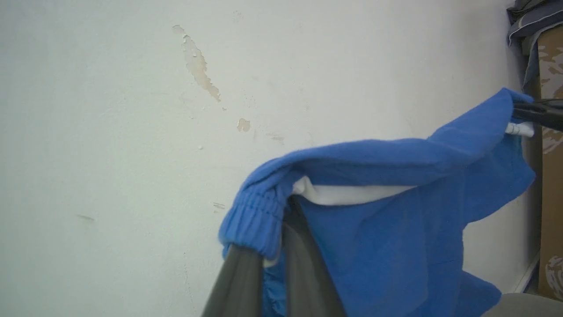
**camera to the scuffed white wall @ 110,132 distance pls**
22 centimeters

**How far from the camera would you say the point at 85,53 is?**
22 centimeters

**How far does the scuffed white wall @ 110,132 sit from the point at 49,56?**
10 centimeters

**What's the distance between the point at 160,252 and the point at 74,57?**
22 centimeters

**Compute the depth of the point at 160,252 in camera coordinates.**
21 centimeters

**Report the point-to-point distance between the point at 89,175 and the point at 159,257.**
11 centimeters

